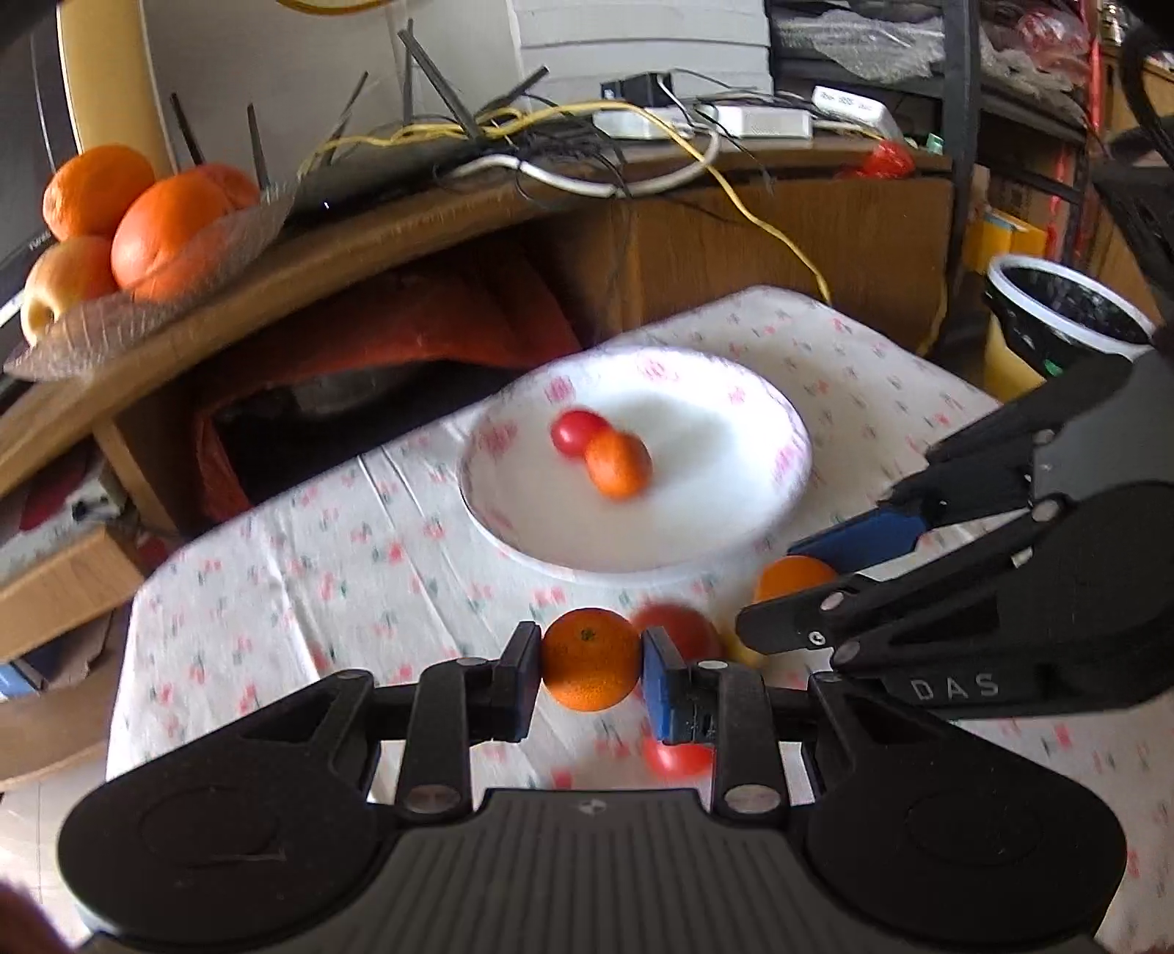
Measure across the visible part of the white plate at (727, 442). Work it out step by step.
Physical span ≈ 17.9 cm
Edge pixels: (461, 465), (810, 465)
Span in the image = 810 − 461 = 349 px
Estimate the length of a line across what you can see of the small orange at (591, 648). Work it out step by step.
Physical span ≈ 2.9 cm
Edge pixels: (591, 608), (591, 711)
Span in the image = 711 − 608 = 103 px
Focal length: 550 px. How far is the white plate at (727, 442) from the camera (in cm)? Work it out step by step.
Distance = focal length × physical span ÷ span in the image = 550 × 17.9 ÷ 349 = 28.2 cm
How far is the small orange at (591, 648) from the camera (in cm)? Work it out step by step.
Distance = focal length × physical span ÷ span in the image = 550 × 2.9 ÷ 103 = 15.5 cm
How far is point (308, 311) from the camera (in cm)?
40.6
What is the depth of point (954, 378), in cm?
33.7
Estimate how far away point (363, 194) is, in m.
0.35
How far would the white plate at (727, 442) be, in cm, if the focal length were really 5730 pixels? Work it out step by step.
Distance = focal length × physical span ÷ span in the image = 5730 × 17.9 ÷ 349 = 293.9 cm
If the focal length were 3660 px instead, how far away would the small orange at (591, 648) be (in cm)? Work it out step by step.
Distance = focal length × physical span ÷ span in the image = 3660 × 2.9 ÷ 103 = 103.0 cm
